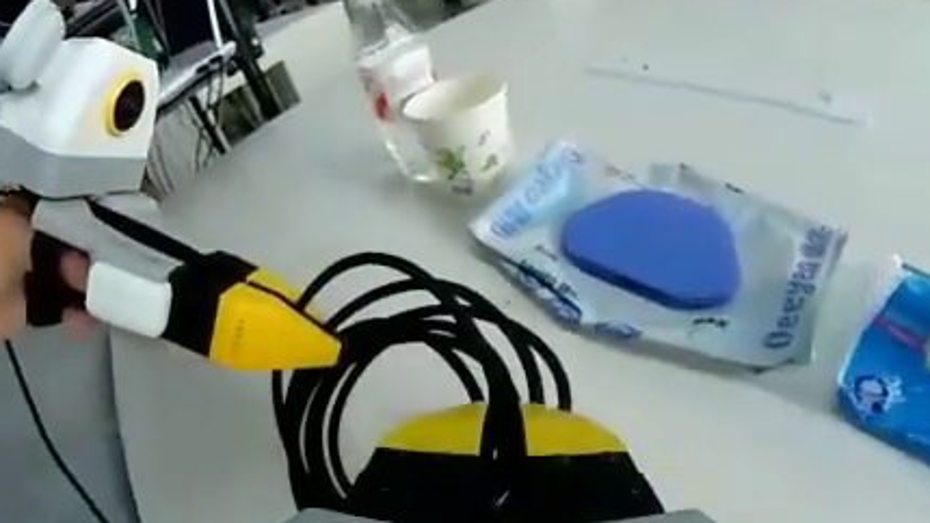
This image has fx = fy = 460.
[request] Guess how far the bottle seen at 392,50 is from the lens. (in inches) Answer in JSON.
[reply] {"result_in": 12.6}
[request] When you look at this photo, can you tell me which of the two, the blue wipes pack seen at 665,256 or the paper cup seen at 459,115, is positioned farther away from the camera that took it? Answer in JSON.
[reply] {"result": "paper cup"}
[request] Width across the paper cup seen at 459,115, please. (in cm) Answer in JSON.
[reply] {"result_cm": 6.2}
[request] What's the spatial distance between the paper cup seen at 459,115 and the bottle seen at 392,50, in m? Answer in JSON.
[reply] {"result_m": 0.085}
